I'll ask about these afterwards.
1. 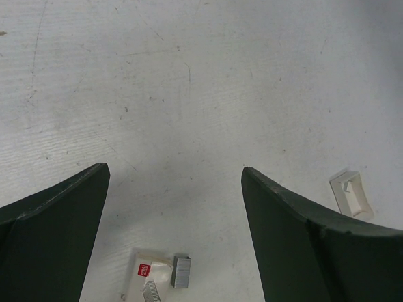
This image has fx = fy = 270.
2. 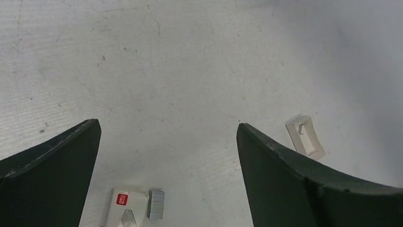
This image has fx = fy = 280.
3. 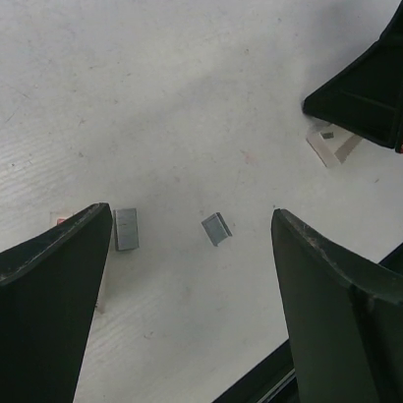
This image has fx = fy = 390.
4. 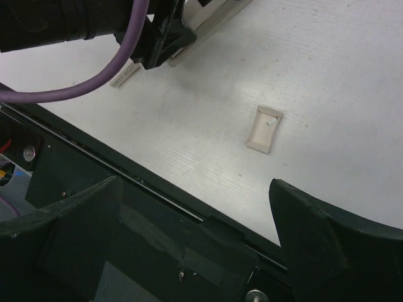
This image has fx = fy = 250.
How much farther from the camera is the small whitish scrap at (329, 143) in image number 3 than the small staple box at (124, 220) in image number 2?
7.4 centimeters
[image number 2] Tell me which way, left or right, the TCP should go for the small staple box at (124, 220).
left
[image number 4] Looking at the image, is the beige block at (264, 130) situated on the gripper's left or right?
right
